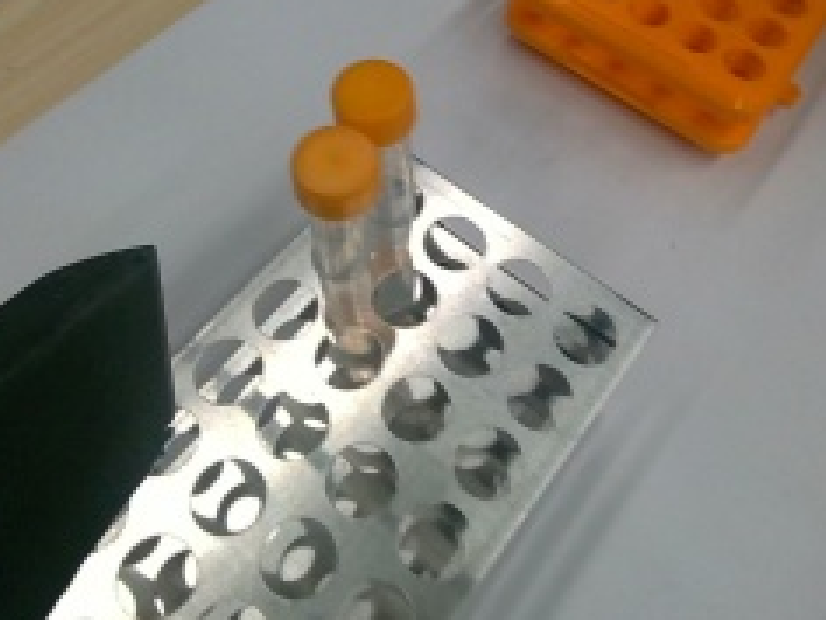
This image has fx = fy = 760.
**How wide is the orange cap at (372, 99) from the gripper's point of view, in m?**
0.020 m

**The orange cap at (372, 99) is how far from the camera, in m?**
0.187 m

